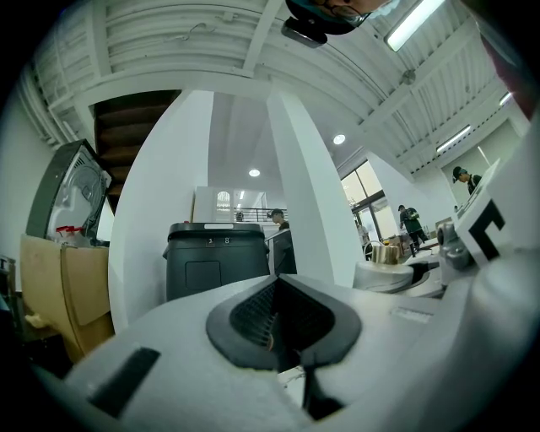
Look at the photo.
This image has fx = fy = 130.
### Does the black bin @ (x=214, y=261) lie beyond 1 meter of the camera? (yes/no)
No

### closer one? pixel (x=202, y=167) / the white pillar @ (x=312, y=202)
The white pillar @ (x=312, y=202) is nearer the lens.

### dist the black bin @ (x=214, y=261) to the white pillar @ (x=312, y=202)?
The distance is about 0.50 meters.

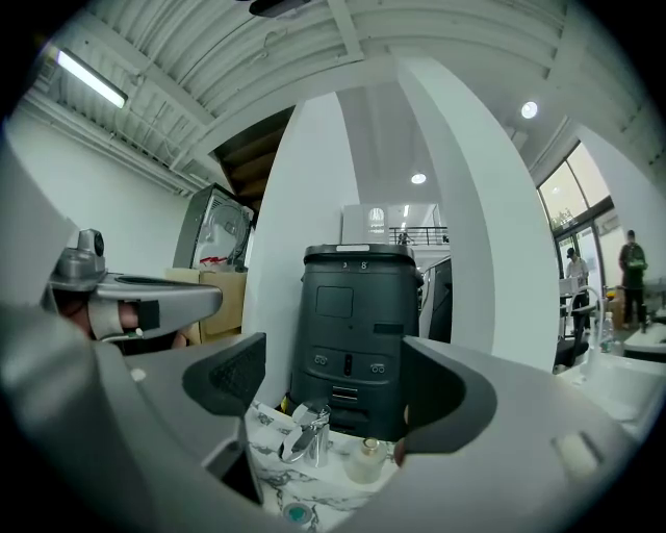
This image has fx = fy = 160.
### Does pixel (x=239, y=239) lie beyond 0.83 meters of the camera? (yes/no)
Yes

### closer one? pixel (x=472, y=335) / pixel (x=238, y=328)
Pixel (x=472, y=335) is nearer the lens.

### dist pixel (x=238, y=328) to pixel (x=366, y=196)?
The distance is about 6.04 meters.

